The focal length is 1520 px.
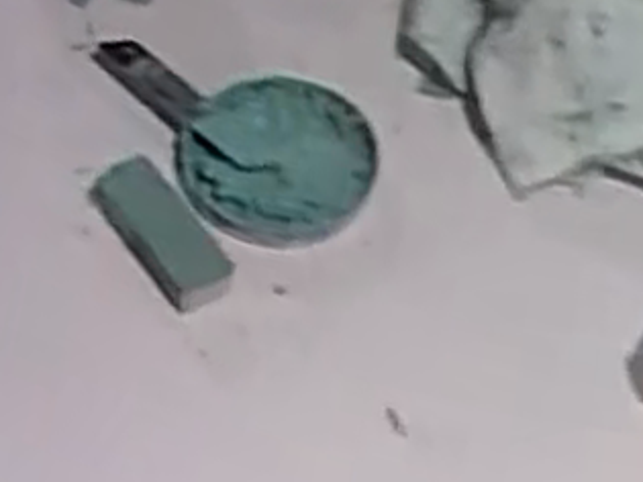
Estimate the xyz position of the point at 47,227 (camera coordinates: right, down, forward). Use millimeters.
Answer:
(-114, -5, 633)

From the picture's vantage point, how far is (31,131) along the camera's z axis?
65.4cm

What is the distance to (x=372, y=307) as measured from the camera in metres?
0.62

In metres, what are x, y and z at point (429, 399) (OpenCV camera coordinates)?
(0.043, 0.063, 0.598)

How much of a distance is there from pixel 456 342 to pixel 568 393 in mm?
49

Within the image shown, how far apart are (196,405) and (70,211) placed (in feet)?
0.34

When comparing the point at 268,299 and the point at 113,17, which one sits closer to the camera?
the point at 268,299

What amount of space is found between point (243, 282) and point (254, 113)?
0.08 m

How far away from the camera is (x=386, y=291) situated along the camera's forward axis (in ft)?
2.05

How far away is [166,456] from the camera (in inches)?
22.67

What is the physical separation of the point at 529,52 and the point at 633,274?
106 mm

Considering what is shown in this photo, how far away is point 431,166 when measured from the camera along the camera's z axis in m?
0.66

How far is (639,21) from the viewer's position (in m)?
0.64

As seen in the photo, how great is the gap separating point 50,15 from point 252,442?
235 mm

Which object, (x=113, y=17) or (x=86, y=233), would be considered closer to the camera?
(x=86, y=233)

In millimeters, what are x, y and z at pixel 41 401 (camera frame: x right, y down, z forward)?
(-109, 63, 590)

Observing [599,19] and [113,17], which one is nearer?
[599,19]

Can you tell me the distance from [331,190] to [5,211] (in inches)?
5.38

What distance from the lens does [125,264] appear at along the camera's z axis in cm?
62.3

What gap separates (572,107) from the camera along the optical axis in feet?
2.12

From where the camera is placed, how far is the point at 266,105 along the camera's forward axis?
66.2 centimetres
